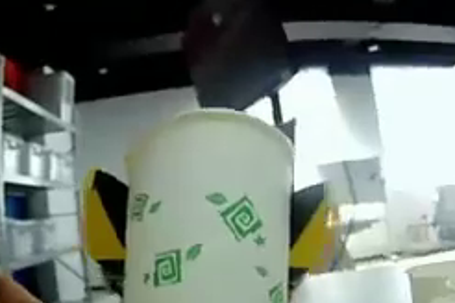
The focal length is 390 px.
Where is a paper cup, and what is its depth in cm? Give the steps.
Pixel: (211, 172)
Edges: (125, 245), (286, 250)
Size in pixels = √((286 - 125)² + (250 - 245)²) = 161 px
Real size ≈ 5.8 cm
Distance from the camera = focal length × real size / size in pixels = 390 × 5.8 / 161 = 14.0 cm
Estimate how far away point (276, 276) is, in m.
0.136
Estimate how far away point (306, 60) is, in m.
4.861
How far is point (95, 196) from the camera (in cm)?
15.3
